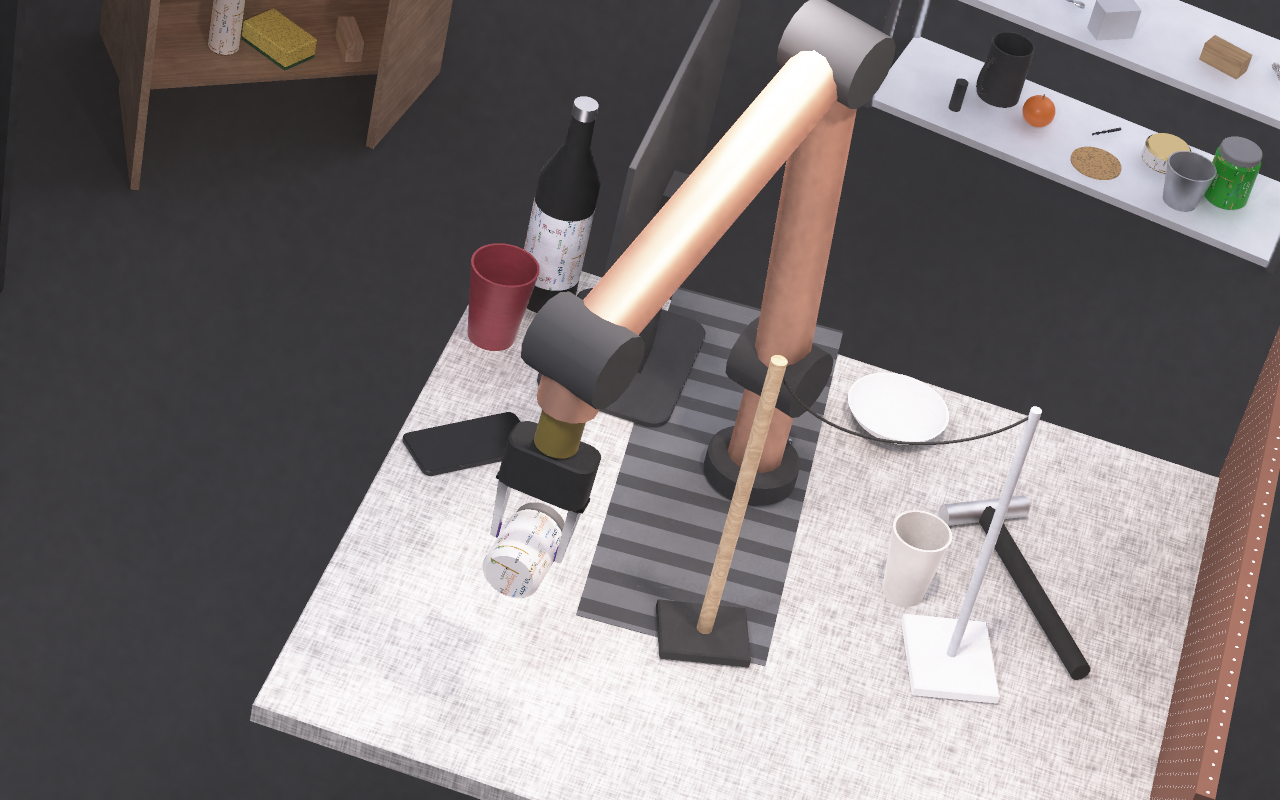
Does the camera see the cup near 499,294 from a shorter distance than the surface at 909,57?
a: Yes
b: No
a
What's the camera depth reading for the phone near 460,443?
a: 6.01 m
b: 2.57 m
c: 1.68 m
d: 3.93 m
d
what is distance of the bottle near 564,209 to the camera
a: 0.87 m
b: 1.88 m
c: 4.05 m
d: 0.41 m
c
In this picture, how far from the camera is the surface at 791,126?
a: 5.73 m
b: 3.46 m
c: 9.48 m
b
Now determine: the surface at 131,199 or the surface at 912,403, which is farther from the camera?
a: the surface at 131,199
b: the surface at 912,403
a
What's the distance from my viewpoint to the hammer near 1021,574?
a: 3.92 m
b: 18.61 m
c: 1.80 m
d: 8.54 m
a
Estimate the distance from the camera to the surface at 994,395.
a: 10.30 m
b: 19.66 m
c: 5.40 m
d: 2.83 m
c
